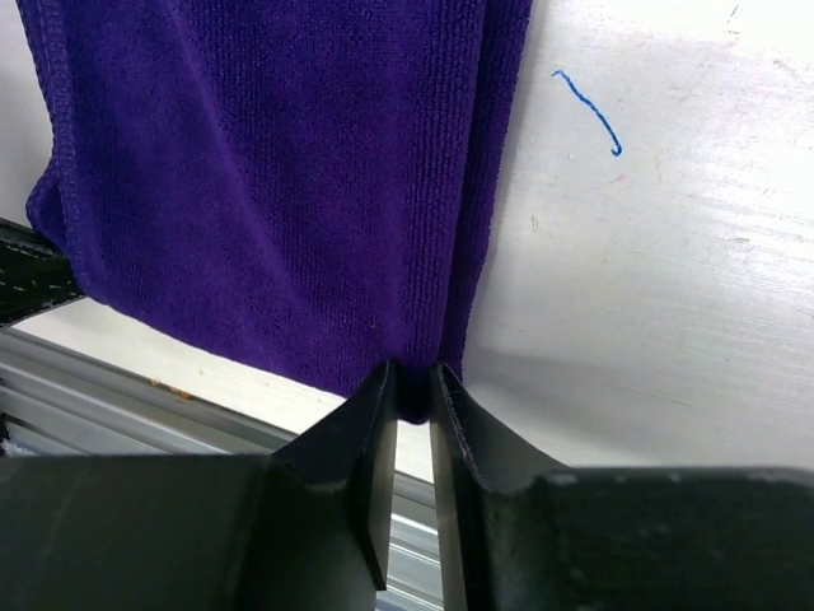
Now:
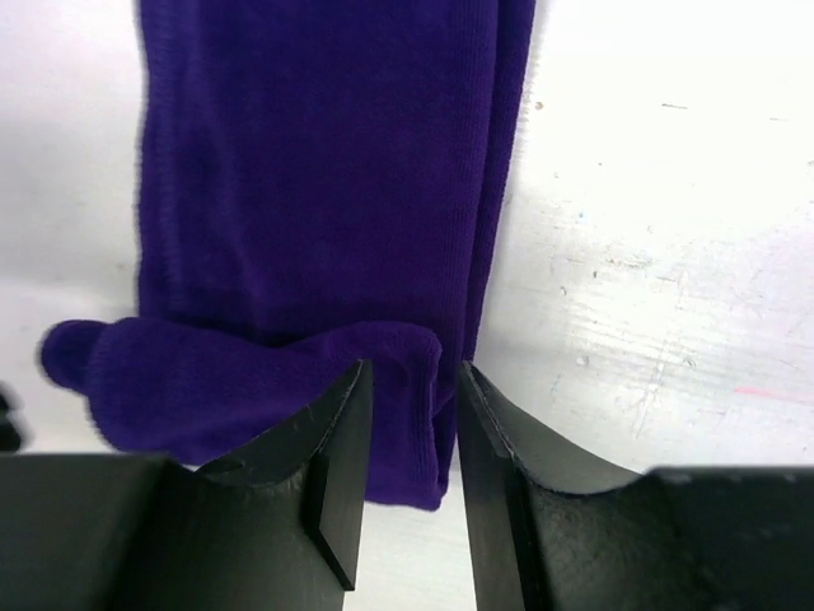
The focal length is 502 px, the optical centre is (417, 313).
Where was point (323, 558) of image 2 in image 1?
on the gripper
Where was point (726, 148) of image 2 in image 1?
out of view
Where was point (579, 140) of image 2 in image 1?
out of view
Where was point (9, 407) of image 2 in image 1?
moved
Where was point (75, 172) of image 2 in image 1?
out of view
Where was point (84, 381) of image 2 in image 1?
moved
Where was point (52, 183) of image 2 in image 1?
out of view
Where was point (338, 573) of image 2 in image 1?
on the gripper
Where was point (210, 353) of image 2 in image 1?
moved
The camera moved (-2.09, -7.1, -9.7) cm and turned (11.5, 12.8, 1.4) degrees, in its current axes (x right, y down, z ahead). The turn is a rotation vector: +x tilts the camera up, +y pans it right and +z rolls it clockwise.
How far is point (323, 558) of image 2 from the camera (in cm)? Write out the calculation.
Match in image 1: it moves with the camera, so can't triangulate
Estimated depth ≈ 7.6 cm
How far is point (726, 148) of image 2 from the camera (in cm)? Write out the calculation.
Match in image 1: out of view, so can't triangulate
Estimated depth ≈ 17.9 cm
